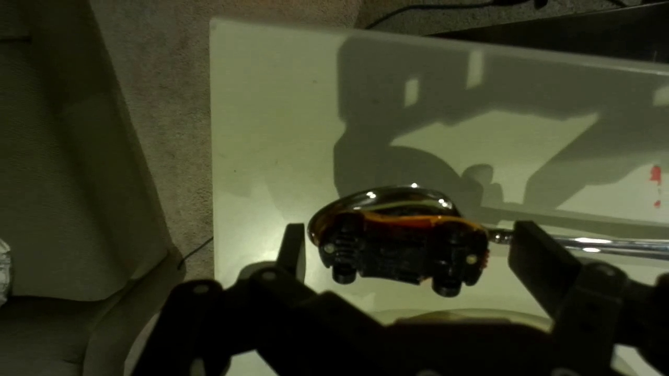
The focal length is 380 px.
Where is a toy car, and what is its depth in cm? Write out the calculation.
Location: (398, 256)
Edge pixels: (308, 225), (488, 248)
Span in pixels = √((488 − 308)² + (248 − 225)²) = 181 px
Physical span ≈ 6.9 cm
Depth = focal length × physical span / span in pixels = 380 × 6.9 / 181 = 14.5 cm
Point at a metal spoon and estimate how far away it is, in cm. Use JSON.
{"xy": [601, 243], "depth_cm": 16.5}
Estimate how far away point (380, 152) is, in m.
0.170
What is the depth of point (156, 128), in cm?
142.1
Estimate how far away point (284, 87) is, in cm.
16.7
